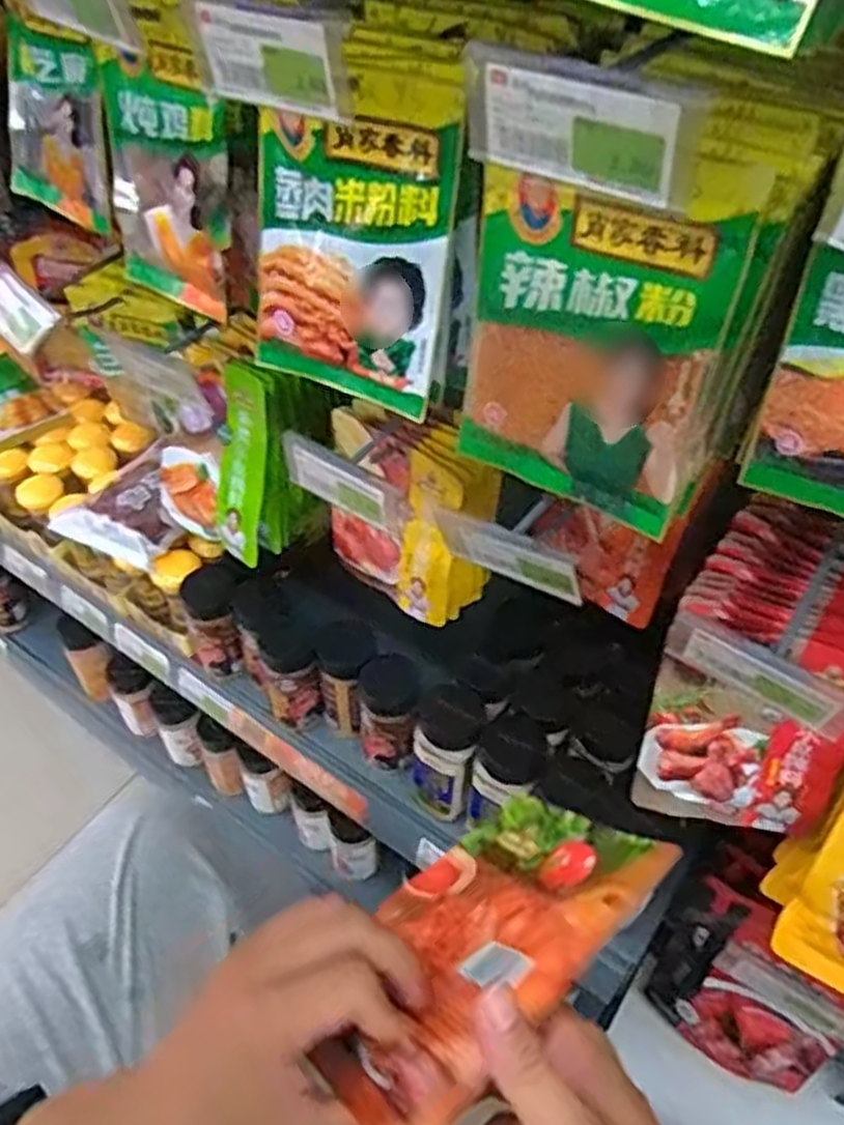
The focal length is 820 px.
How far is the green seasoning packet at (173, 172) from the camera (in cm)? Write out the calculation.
Endpoints: (102, 55), (222, 322)
Real span ~ 19.9 cm
Span in pixels = sqrt((222 - 102)**2 + (322 - 55)**2) = 293 px
Depth = focal length * real span / span in pixels = 820 * 19.9 / 293 = 55.7 cm
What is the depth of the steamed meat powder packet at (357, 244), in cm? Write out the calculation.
Endpoints: (357, 120), (357, 398)
Real span ~ 16.8 cm
Span in pixels = 398 - 120 = 278 px
Depth = focal length * real span / span in pixels = 820 * 16.8 / 278 = 49.6 cm
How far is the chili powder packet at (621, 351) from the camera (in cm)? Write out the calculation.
Endpoints: (639, 208), (641, 532)
Real span ~ 17.3 cm
Span in pixels = sqrt((641 - 639)**2 + (532 - 208)**2) = 324 px
Depth = focal length * real span / span in pixels = 820 * 17.3 / 324 = 43.8 cm
